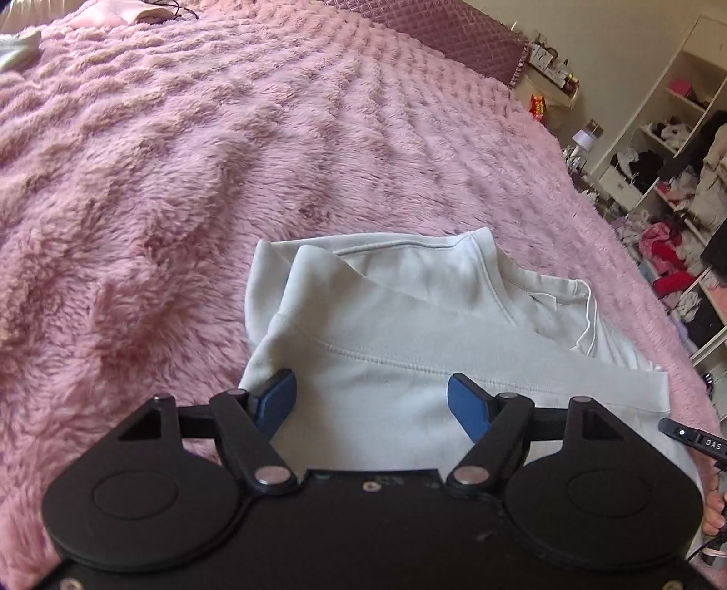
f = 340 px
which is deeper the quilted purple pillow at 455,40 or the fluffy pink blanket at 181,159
The quilted purple pillow.
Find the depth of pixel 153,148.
About 18.7 centimeters.
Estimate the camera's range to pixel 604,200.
About 127.4 centimeters.
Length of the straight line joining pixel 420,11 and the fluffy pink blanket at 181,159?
About 168.6 centimeters.
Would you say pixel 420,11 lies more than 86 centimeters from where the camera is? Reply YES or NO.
YES.
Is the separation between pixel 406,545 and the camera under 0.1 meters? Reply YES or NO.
YES.
